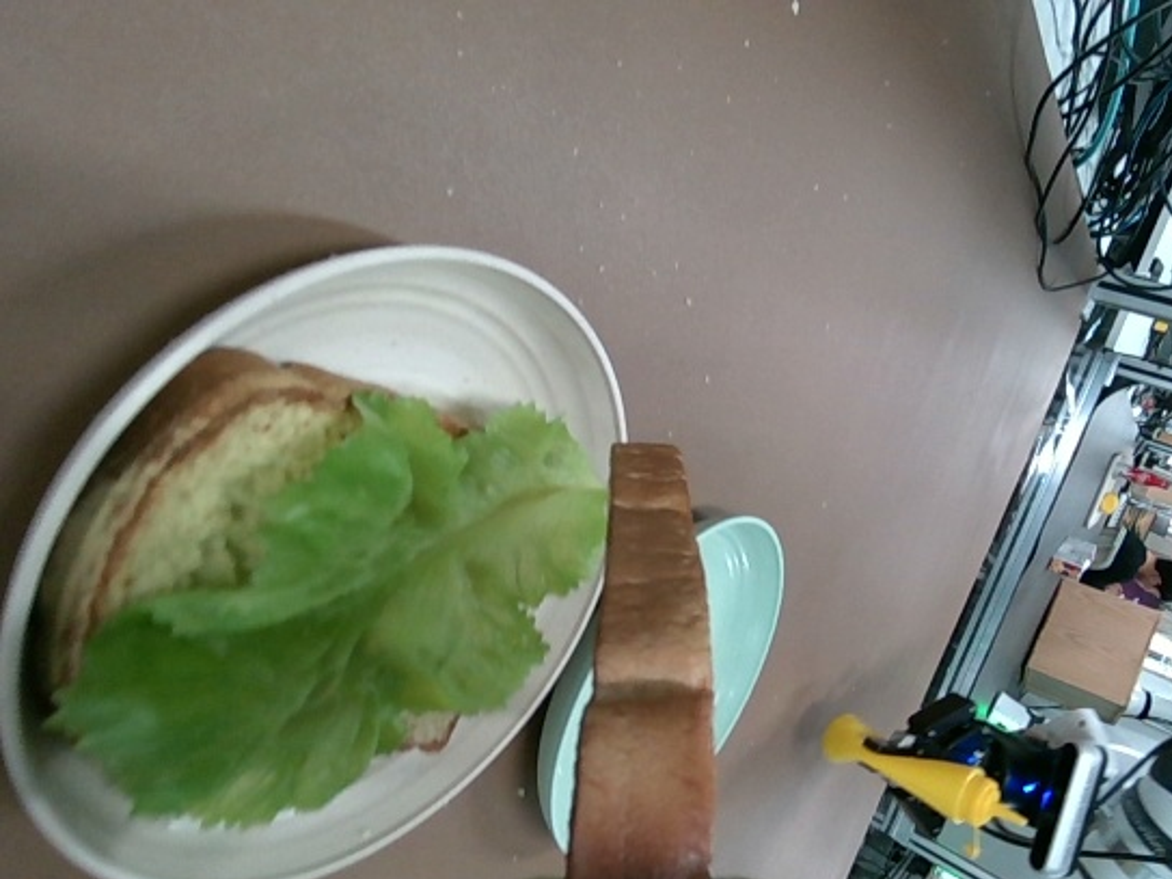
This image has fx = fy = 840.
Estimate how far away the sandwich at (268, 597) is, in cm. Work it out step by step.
True span ≈ 12.8 cm
Opposite edges: (52, 555), (545, 651)
Span in pixels = √((545 - 52)² + (651 - 555)²) = 502 px
Distance = focal length × true span / span in pixels = 840 × 12.8 / 502 = 21.4 cm
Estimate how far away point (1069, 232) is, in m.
0.95
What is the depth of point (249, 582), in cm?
20.1
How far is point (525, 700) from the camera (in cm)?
34.0
